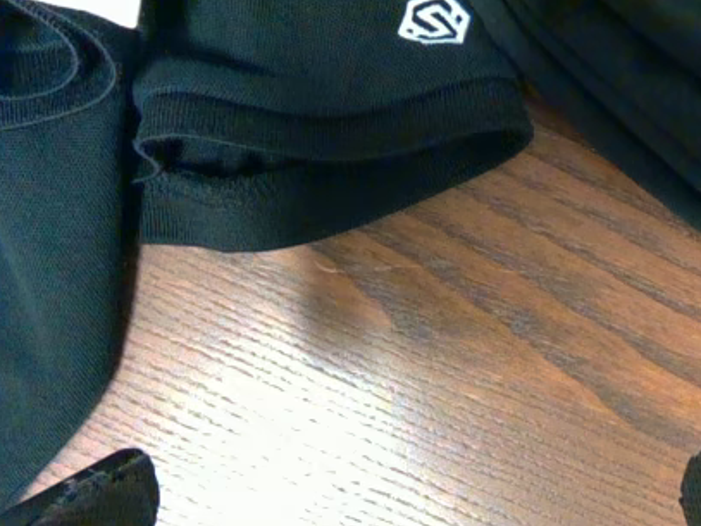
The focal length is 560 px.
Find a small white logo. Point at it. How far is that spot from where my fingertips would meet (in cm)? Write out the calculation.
Where the fingertips would meet: at (417, 476), depth ~ 9.5 cm
Small white logo: at (436, 25), depth ~ 14.7 cm
Ahead = object depth - fingertip depth = 14.7 - 9.5 = 5.2 cm
Right of the fingertips ~ 0.5 cm
Down from the fingertips ~ -10.0 cm
Distance = sqrt(ahead**2 + right**2 + down**2) = sqrt(5.2**2 + 0.5**2 + (-10.0)**2) = 11.3 cm
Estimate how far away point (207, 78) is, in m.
0.142
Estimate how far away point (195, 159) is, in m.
0.151
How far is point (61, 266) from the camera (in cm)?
14.9
